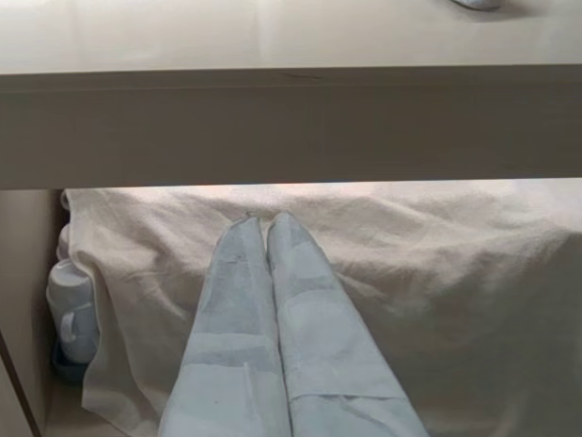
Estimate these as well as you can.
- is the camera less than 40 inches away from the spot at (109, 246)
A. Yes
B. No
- A.
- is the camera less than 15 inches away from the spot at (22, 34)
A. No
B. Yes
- A.
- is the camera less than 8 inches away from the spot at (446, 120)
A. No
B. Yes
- A.
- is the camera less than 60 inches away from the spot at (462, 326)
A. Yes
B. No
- A.
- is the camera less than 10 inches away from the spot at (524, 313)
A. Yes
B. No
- B.
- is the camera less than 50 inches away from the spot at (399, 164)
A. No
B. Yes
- B.
